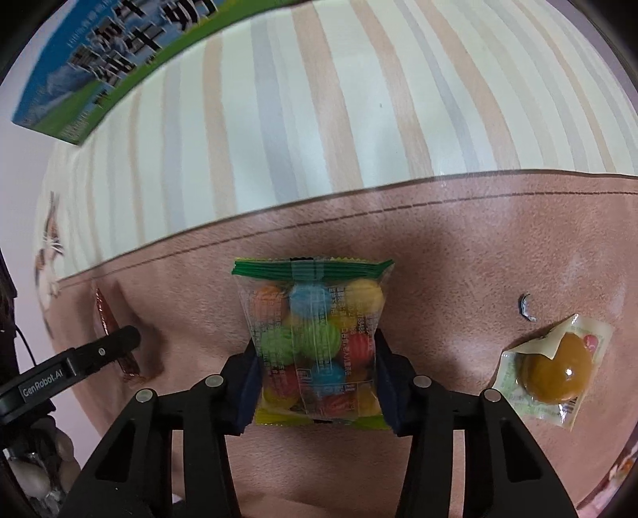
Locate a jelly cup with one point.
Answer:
[554,371]

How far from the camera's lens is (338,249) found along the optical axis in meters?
0.113

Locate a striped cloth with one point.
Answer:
(319,120)

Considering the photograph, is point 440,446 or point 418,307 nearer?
point 440,446

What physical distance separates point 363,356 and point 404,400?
0.028 meters

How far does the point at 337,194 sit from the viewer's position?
0.109 meters

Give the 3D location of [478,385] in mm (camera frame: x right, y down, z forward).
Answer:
(92, 67, 107)

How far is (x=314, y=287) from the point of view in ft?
0.304

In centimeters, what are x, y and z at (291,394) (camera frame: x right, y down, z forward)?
(-1.1, 5.2, 9.3)

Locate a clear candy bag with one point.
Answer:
[315, 339]

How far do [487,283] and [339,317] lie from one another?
0.078 meters

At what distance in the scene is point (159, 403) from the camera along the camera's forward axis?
63mm

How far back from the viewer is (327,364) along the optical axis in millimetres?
92

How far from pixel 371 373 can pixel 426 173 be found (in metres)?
0.092

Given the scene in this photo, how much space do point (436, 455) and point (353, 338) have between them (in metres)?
0.055

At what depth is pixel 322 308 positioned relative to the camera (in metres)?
0.092

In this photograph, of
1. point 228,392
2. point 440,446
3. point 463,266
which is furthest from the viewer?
point 463,266

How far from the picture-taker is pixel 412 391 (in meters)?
0.070

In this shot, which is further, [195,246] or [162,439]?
[195,246]

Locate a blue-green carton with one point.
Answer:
(108, 68)

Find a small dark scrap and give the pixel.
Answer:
[525,308]

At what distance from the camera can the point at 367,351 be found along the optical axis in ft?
0.304
